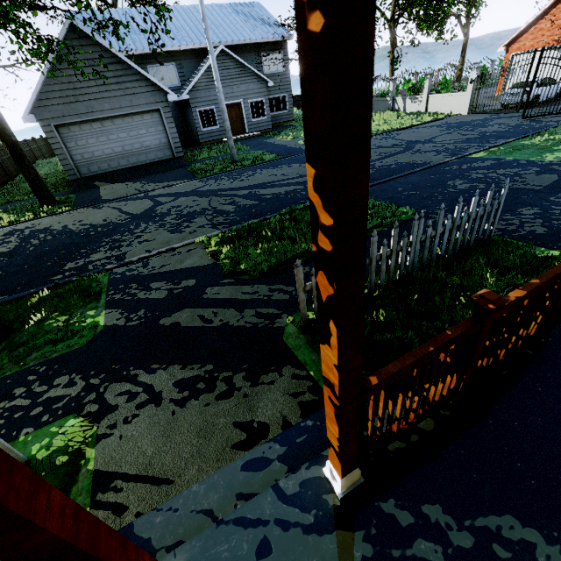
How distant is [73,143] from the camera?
1407cm

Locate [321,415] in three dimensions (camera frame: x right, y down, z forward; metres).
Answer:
(0.37, 1.23, 2.55)

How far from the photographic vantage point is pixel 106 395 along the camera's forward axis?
3.41m

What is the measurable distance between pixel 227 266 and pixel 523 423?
486 centimetres

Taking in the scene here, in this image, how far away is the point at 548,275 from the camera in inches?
79.3

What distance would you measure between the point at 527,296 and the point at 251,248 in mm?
4810

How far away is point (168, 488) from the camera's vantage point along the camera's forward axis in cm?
242

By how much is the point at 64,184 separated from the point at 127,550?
19.1 meters

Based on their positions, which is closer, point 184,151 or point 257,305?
point 257,305

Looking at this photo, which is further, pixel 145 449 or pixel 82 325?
pixel 82 325

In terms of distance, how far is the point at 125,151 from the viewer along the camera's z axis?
15195mm

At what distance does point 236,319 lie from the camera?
14.0 ft

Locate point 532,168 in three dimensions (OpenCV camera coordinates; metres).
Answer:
(7.17, -3.18, 7.98)

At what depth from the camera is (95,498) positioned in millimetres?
2447

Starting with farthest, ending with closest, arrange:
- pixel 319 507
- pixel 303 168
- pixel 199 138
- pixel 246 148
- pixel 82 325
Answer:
pixel 199 138 > pixel 246 148 > pixel 303 168 > pixel 82 325 > pixel 319 507

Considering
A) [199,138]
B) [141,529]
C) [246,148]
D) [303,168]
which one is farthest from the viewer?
[199,138]

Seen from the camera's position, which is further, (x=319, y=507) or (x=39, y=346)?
(x=39, y=346)

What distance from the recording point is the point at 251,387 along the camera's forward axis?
10.5 feet

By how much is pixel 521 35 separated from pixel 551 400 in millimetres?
30349

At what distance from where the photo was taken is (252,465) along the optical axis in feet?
7.50

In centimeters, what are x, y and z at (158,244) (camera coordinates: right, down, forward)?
(-322, -93, 738)

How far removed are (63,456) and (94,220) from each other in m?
9.28

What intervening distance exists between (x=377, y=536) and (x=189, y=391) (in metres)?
2.29
